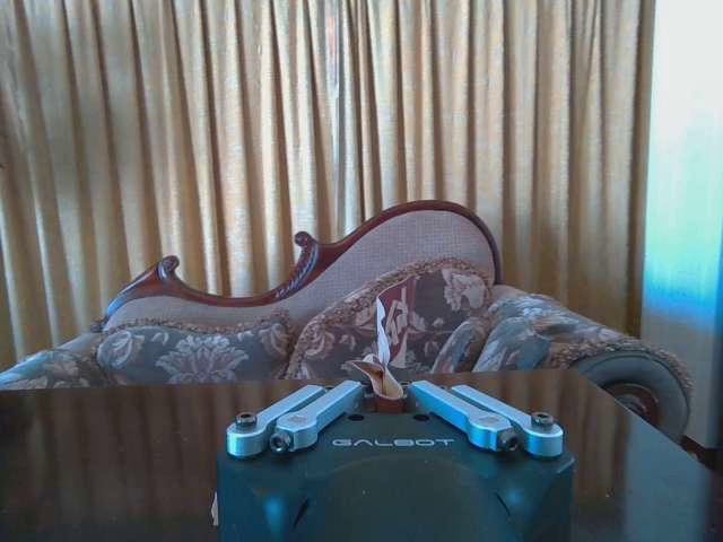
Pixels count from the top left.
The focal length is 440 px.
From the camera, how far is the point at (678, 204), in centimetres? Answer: 177.5
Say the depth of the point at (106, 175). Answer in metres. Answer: 2.275
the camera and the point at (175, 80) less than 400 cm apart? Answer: Yep.
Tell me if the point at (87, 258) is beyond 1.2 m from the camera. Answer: Yep.
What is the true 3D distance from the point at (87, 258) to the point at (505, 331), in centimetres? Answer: 219.1
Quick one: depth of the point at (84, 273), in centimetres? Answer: 235.4
